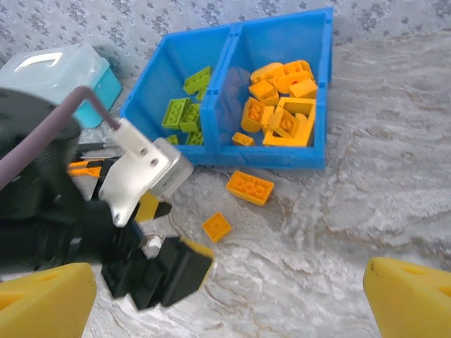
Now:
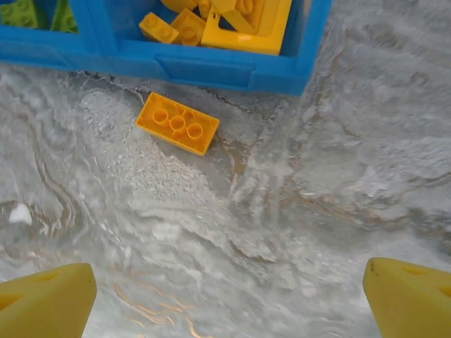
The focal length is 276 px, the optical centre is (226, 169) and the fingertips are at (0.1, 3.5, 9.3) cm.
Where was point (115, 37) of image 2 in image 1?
[220, 144]
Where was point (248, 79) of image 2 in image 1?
[290, 161]
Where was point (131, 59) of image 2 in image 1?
[227, 154]
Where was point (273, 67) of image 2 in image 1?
[303, 153]
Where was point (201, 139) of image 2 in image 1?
[262, 194]
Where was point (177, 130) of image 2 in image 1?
[249, 190]
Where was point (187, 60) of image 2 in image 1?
[256, 153]
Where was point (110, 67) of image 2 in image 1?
[215, 160]
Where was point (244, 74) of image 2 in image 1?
[288, 158]
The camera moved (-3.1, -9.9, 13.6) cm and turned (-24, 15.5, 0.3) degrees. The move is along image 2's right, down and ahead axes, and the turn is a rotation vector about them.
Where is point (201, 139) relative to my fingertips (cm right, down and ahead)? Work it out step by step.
In image 1: (262, 194)
Lens distortion: small
Without the rotation = (262, 194) rotated by (24, -15.5, -0.3) degrees = (185, 74)
Disparity in y = 74 - 139 = -65 px
Pixels from centre = 74 - 169 = -95 px
Depth = (focal length * move down - pixels from centre * move ahead) / disparity = (276 * (-9.9) - (-95) * 13.6) / (-65) = (-2732.4 - (-1292)) / (-65) = -1440.4 / (-65) = 22.2 cm
Right of the camera = (x - centre x) * depth / focal length = (201 - 226) * 22.2 / 276 = -2.0 cm
Down from the camera = (y - centre y) * depth / focal length = (139 - 169) * 22.2 / 276 = -2.4 cm
From the fingertips = (right, down, depth) - fingertips = (-2.0, -2.4, 22.2) - (0.1, 3.5, 9.3) = (-2.1, -5.9, 12.9) cm
Is that point where the fingertips would close? no
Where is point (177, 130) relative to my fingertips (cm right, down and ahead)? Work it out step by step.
In image 1: (249, 190)
Lens distortion: small
Without the rotation = (249, 190) rotated by (24, -15.5, -0.3) degrees = (171, 69)
Disparity in y = 69 - 130 = -61 px
Pixels from centre = 69 - 169 = -100 px
Depth = (focal length * move down - pixels from centre * move ahead) / disparity = (276 * (-9.9) - (-100) * 13.6) / (-61) = (-2732.4 - (-1360)) / (-61) = -1372.4 / (-61) = 22.5 cm
Right of the camera = (x - centre x) * depth / focal length = (177 - 226) * 22.5 / 276 = -4.0 cm
Down from the camera = (y - centre y) * depth / focal length = (130 - 169) * 22.5 / 276 = -3.2 cm
From the fingertips = (right, down, depth) - fingertips = (-4.0, -3.2, 22.5) - (0.1, 3.5, 9.3) = (-4.1, -6.7, 13.2) cm
Is that point where the fingertips would close? no
